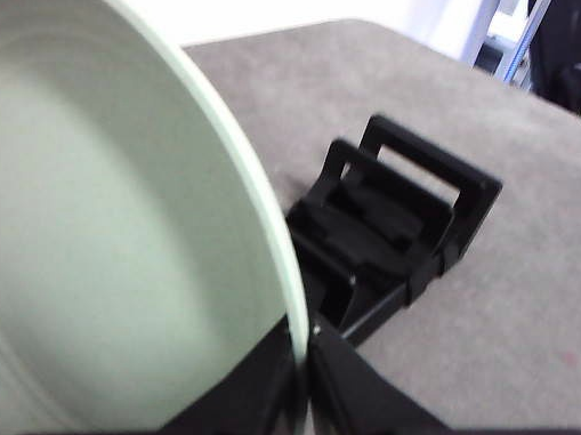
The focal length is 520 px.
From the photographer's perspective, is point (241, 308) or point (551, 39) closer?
point (241, 308)

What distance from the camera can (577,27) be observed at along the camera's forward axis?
1.394 m

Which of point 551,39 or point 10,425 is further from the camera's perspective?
point 551,39

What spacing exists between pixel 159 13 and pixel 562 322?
0.518m

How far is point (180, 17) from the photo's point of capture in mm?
626

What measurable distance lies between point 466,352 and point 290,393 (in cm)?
27.5

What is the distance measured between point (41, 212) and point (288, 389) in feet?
0.332

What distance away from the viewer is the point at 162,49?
0.347 ft

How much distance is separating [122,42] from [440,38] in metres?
1.189

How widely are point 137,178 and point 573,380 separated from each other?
13.10 inches

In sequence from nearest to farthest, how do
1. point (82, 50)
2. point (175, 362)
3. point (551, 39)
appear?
point (82, 50) < point (175, 362) < point (551, 39)

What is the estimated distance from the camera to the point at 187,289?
0.500 ft

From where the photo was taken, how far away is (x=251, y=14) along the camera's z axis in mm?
709

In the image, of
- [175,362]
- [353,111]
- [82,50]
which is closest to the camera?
[82,50]

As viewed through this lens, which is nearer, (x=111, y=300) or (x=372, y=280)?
(x=111, y=300)

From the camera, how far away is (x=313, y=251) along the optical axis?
285 mm

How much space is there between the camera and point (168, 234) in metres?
0.149

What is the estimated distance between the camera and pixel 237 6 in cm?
68.3

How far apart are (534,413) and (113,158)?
0.301 meters

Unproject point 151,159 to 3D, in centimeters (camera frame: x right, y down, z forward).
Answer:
(-3.8, -1.6, 14.2)

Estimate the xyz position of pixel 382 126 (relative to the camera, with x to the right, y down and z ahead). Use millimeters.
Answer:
(75, -74, 421)

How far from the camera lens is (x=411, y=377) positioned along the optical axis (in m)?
0.326

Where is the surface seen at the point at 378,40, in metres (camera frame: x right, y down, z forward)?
(0.137, -0.276, 0.812)
